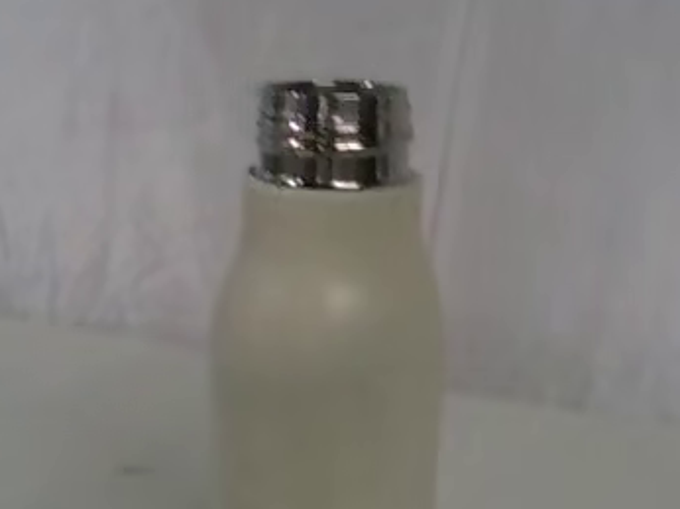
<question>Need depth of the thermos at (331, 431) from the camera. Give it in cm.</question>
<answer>Approx. 17.5 cm.</answer>
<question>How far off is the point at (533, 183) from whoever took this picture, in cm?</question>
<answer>Approx. 54.3 cm.</answer>
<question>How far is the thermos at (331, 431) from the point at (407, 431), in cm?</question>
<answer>Approx. 1.9 cm.</answer>
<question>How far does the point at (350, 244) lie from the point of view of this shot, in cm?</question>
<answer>Approx. 17.2 cm.</answer>
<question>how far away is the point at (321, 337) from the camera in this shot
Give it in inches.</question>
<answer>Approx. 6.8 in.</answer>
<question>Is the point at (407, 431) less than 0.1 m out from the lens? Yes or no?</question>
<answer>No.</answer>
